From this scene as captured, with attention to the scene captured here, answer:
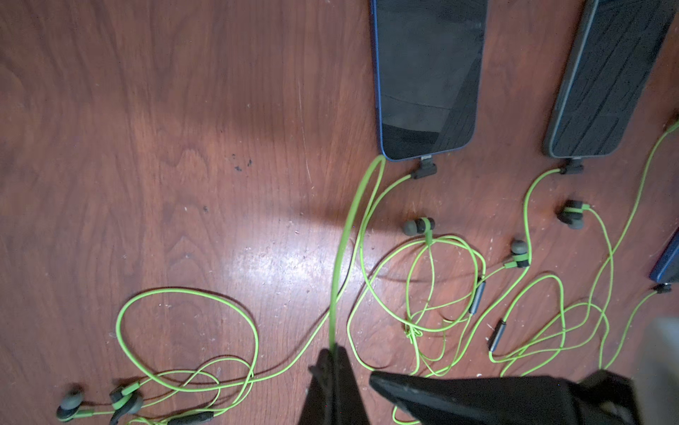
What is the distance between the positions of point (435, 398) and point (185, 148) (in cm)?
18.5

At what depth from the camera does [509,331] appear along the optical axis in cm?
27.4

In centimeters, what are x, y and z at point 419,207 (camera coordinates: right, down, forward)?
(6.9, -0.8, 19.4)

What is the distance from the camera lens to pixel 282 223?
17.6cm

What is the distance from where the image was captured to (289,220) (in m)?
0.177

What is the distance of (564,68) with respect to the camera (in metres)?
0.180

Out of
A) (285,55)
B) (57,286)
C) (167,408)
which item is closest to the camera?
(285,55)

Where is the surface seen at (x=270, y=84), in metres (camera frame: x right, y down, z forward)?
(-0.039, -0.076, 0.145)

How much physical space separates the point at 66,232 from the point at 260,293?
0.420ft

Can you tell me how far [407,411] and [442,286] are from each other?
0.429ft

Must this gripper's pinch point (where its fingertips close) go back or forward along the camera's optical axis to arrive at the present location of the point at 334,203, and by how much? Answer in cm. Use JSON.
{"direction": "forward", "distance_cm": 8.4}

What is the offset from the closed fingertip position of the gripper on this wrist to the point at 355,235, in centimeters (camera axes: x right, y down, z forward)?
(1.7, -3.8, 9.6)

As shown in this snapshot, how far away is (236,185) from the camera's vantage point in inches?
6.34

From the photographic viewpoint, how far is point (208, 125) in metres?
0.146

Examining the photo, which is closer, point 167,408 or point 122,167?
point 122,167

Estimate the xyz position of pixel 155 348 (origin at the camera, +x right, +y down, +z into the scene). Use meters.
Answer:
(-0.145, 0.098, 0.191)

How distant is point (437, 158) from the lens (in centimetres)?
18.4

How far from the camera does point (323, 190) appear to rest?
0.572ft

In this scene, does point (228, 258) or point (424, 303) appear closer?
point (228, 258)

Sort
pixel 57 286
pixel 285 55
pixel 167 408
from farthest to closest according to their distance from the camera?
pixel 167 408 > pixel 57 286 > pixel 285 55

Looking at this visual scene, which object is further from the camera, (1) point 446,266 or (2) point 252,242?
(1) point 446,266

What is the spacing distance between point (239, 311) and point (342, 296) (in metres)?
0.085

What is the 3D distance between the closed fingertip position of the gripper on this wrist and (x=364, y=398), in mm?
217

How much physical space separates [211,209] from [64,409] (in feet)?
0.650

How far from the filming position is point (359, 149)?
0.170m

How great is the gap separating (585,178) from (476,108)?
0.471ft

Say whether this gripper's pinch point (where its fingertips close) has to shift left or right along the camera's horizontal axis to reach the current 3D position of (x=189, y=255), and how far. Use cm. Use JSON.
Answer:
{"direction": "left", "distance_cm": 10.5}
